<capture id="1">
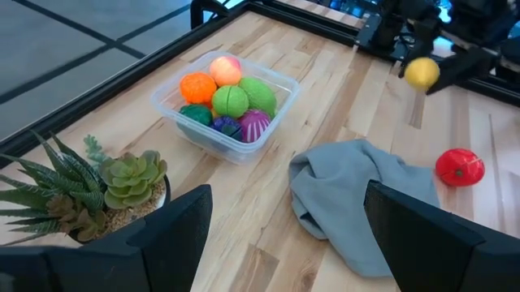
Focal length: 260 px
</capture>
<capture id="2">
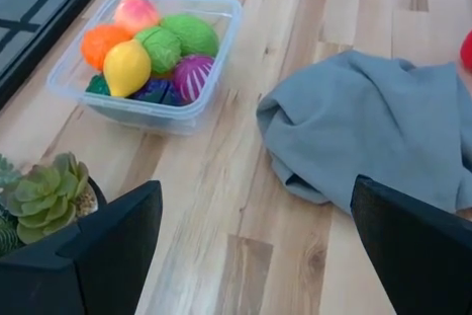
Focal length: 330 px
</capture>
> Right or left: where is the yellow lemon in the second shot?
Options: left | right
left
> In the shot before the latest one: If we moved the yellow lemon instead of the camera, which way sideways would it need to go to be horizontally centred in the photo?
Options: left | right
left
